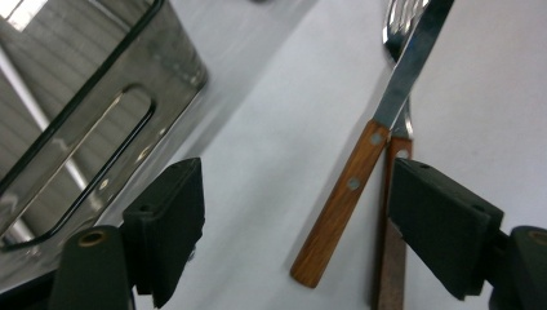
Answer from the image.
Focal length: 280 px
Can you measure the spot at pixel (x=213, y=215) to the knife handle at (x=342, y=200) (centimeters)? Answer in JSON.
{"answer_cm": 7.4}

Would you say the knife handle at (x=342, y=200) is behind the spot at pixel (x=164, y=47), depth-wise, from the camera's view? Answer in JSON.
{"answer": true}

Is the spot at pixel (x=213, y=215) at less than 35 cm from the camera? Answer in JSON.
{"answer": true}

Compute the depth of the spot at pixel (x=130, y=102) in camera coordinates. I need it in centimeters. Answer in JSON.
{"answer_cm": 16.8}

